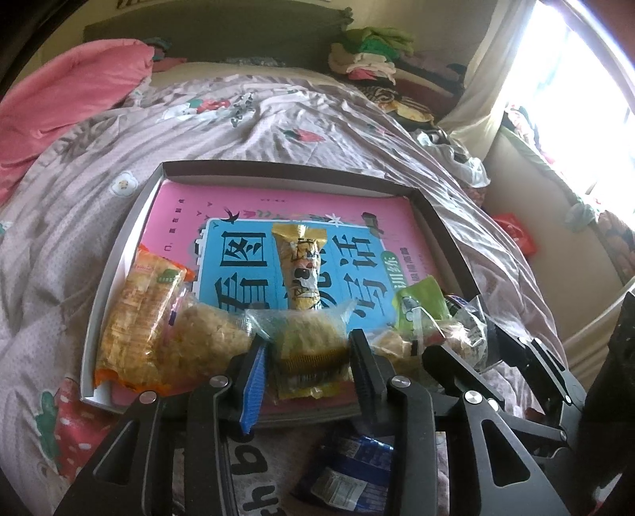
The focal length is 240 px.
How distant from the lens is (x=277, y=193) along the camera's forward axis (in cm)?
24.6

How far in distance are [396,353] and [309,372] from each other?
0.06 metres

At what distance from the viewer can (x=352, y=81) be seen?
1.17m

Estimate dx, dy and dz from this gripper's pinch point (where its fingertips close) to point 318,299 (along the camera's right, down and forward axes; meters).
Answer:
(0.004, -0.019, 0.007)

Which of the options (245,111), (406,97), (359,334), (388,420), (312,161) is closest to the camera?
(388,420)

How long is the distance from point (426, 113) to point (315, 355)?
1.77m

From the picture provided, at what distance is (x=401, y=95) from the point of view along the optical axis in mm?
1208

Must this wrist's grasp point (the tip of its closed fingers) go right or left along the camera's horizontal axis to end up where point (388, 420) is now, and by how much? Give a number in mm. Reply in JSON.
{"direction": "right", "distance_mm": 24}

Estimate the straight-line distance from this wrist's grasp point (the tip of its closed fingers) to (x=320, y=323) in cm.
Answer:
2.4

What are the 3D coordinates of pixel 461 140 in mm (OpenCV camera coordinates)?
(987, -870, 1238)

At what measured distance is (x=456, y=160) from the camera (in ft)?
3.46

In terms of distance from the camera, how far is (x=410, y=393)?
69 millimetres

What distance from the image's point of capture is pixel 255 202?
0.23 meters

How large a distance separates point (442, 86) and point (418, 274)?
1766 millimetres

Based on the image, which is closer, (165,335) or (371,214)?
(165,335)

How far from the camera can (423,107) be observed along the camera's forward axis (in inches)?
49.20

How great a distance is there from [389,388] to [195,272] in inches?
6.12

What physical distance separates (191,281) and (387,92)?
5.153 feet

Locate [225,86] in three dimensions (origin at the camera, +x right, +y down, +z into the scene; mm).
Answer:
(-240, -510, 500)

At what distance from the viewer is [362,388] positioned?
0.275ft

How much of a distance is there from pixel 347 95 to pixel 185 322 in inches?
32.59

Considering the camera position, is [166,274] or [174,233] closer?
[166,274]

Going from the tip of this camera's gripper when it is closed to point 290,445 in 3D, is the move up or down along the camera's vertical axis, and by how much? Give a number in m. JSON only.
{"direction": "down", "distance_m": 0.066}

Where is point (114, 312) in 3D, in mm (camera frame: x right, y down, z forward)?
(-118, 24, 109)

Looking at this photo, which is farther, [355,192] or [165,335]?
[355,192]

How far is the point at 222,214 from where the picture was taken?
21.2cm

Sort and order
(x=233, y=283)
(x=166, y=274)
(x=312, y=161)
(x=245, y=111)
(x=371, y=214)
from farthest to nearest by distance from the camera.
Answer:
(x=245, y=111) → (x=312, y=161) → (x=371, y=214) → (x=233, y=283) → (x=166, y=274)
